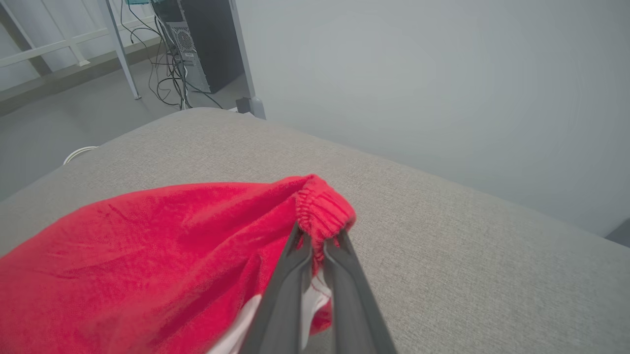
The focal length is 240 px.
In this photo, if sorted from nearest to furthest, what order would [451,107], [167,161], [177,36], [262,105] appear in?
1. [167,161]
2. [451,107]
3. [262,105]
4. [177,36]

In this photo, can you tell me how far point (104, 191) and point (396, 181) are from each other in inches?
15.07

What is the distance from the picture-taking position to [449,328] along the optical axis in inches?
6.90

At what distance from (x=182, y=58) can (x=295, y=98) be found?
68.5 cm

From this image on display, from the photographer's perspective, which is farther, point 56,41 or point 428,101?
point 56,41

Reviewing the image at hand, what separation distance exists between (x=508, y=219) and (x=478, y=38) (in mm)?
287

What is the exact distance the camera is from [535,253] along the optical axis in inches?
8.79

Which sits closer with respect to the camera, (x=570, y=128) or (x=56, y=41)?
(x=570, y=128)

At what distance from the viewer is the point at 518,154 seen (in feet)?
1.39

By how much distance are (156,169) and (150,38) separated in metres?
1.47

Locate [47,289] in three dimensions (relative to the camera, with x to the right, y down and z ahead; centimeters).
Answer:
(-21.3, 9.1, 18.0)

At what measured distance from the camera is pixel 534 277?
204 millimetres

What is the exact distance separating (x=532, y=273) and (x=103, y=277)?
0.36 metres

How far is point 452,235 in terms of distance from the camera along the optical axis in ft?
0.79

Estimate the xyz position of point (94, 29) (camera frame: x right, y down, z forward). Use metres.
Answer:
(-1.135, -0.761, 1.188)

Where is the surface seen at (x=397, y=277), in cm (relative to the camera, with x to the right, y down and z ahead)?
(7.1, 8.7, 20.6)

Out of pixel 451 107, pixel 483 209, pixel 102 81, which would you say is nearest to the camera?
pixel 483 209

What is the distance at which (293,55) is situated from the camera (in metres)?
0.57

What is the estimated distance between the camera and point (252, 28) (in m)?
0.59

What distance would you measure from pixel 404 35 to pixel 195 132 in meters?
0.40

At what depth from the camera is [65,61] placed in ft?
3.79

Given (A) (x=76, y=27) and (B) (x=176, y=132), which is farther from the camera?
(A) (x=76, y=27)

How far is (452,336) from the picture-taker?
171mm
